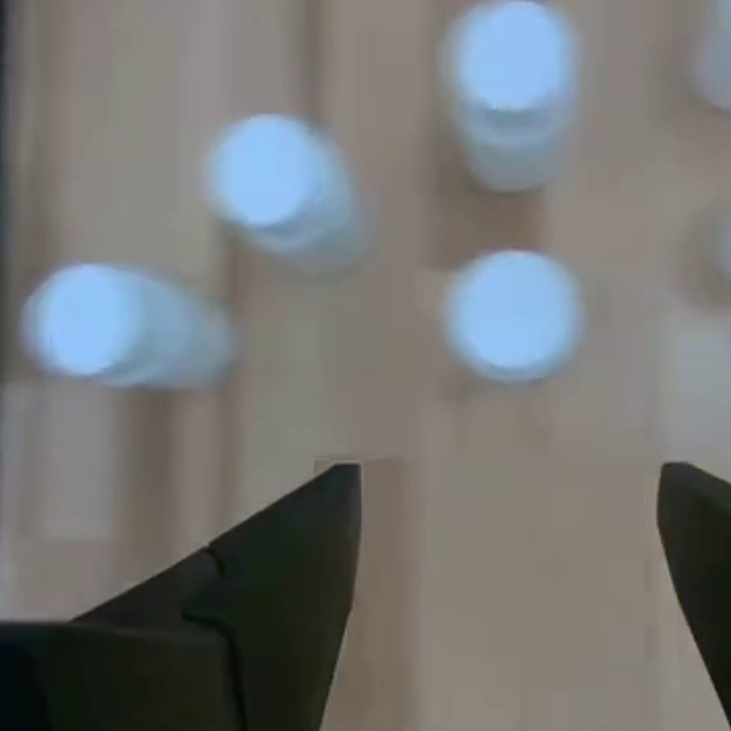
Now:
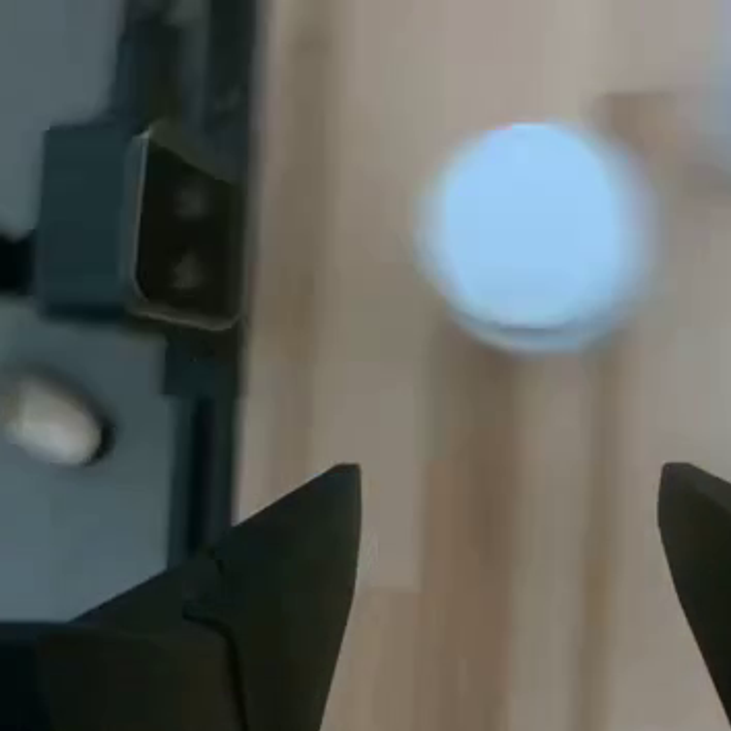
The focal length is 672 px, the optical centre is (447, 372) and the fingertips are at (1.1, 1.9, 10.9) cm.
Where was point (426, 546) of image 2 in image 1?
[106, 511]
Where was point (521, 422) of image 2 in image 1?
[173, 432]
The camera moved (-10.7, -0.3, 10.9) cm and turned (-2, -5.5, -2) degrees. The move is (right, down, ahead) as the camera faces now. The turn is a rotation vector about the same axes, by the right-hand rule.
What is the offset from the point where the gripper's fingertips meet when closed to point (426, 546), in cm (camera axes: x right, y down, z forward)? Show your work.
In image 1: (106, 511)
Lens distortion: small
Corrected for the turn = (106, 511) rotated by (2, 5.5, 2) degrees = (181, 471)
Shift in x = 181 − 426 = -245 px
Pixels from centre = 181 − 447 = -266 px
Depth = (focal length × move right − pixels from centre × move ahead) ÷ shift = (672 × (-10.7) − (-266) × 10.9) ÷ (-245) = (-7190.4 − (-2899.4)) ÷ (-245) = -4291 ÷ (-245) = 17.5 cm
Right of the camera = (x − centre x) × depth ÷ focal length = (426 − 447) × 17.5 ÷ 672 = -0.5 cm
Down from the camera = (y − centre y) × depth ÷ focal length = (546 − 372) × 17.5 ÷ 672 = 4.5 cm
Offset = (right, down, depth) − fingertips = (-0.5, 4.5, 17.5) − (1.1, 1.9, 10.9) = (-1.6, 2.6, 6.6) cm
Between the fingers? no
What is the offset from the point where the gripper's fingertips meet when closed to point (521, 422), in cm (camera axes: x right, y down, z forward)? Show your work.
In image 1: (173, 432)
Lens distortion: small
Corrected for the turn = (173, 432) rotated by (2, 5.5, 2) degrees = (245, 399)
Shift in x = 245 − 521 = -276 px
Pixels from centre = 245 − 447 = -202 px
Depth = (focal length × move right − pixels from centre × move ahead) ÷ shift = (672 × (-10.7) − (-202) × 10.9) ÷ (-276) = (-7190.4 − (-2201.8)) ÷ (-276) = -4988.6 ÷ (-276) = 18.1 cm
Right of the camera = (x − centre x) × depth ÷ focal length = (521 − 447) × 18.1 ÷ 672 = 2.0 cm
Down from the camera = (y − centre y) × depth ÷ focal length = (422 − 372) × 18.1 ÷ 672 = 1.3 cm
Offset = (right, down, depth) − fingertips = (2.0, 1.3, 18.1) − (1.1, 1.9, 10.9) = (0.9, -0.6, 7.2) cm
Between the fingers? no
